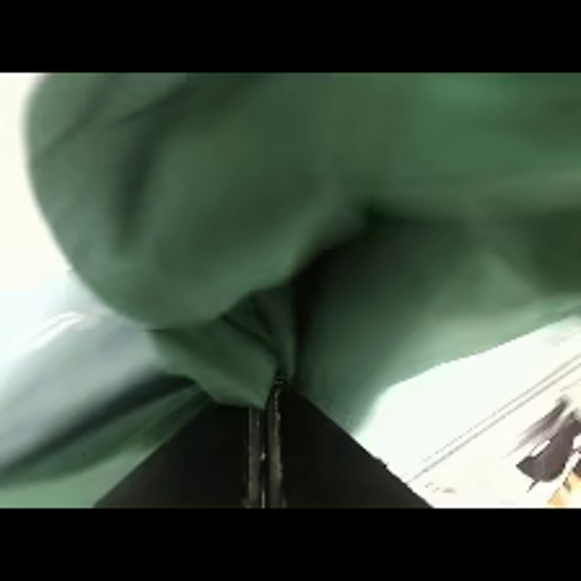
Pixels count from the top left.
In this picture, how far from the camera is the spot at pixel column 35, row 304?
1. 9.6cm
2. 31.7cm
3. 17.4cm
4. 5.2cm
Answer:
3.
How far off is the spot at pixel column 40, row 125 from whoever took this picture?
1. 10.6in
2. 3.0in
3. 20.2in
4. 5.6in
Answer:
4.
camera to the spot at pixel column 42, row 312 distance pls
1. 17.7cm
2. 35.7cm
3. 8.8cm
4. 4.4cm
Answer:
1.
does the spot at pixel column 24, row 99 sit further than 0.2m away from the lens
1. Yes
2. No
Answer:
2.
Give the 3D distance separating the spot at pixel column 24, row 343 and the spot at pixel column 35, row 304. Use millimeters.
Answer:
15mm
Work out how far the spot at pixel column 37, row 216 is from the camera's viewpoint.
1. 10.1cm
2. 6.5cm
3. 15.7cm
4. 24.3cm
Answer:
3.
